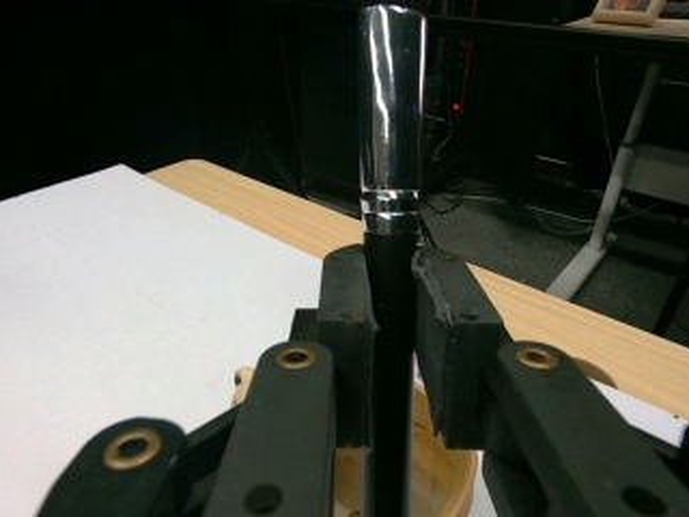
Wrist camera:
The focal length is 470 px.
From the lens, the stick located at <390, 119> is about 3.2 inches away.
The spot at pixel <242, 160> is at a depth of 59.1 inches.
Measured from the camera, the spot at pixel <466, 194> is 78.5 inches away.
Of the spot at pixel <216, 214> and the spot at pixel <448, 166>, nearest the camera position is the spot at pixel <216, 214>.
The spot at pixel <242, 160> and the stick located at <390, 119> sit about 58.5 inches from each other.
